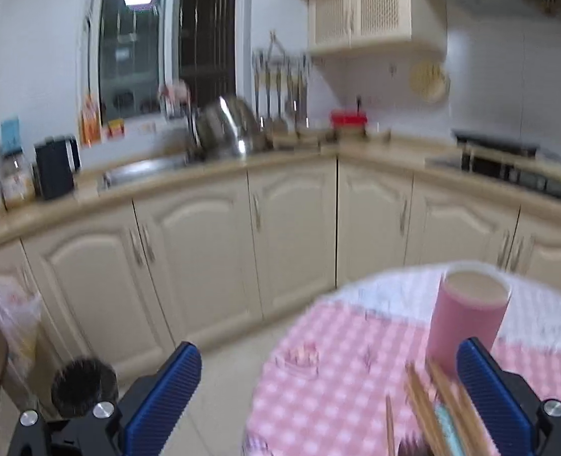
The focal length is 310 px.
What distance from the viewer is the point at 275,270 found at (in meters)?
1.342

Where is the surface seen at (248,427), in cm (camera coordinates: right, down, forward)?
(-3.9, 19.7, 26.3)

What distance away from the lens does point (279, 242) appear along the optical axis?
131.2 cm

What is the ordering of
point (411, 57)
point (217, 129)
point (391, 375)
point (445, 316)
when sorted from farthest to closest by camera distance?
point (411, 57) → point (217, 129) → point (391, 375) → point (445, 316)

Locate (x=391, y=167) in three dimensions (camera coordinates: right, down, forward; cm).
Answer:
(40.7, -23.3, 108.9)

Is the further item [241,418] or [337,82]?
[337,82]

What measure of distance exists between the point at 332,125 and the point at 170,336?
1451 mm

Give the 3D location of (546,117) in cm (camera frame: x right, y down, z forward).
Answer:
(110.2, -52.0, 90.2)

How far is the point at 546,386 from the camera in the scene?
9.01 inches

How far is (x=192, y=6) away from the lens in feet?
4.480

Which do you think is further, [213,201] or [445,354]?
[213,201]

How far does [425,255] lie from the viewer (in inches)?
41.07

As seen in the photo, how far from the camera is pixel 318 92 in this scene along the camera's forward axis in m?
1.833

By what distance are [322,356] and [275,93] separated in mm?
1631

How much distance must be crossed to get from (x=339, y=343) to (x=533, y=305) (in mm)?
334

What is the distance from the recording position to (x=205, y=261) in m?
1.145

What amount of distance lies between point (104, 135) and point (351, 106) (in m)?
1.500

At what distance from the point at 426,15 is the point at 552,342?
1443mm

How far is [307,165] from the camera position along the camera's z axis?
1.270m

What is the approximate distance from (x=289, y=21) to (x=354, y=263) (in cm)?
145.4

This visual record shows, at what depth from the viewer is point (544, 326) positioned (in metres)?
0.318

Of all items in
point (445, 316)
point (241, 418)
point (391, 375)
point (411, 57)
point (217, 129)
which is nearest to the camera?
point (445, 316)
